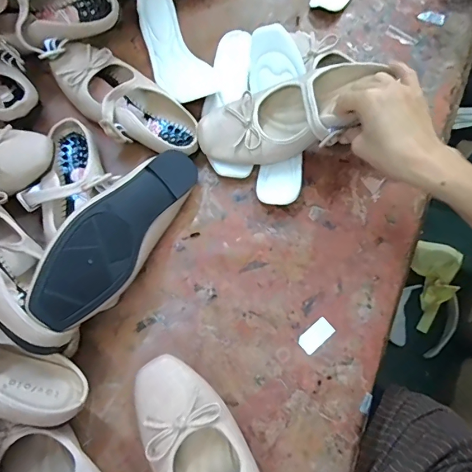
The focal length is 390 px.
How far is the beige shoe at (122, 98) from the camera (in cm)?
51.0
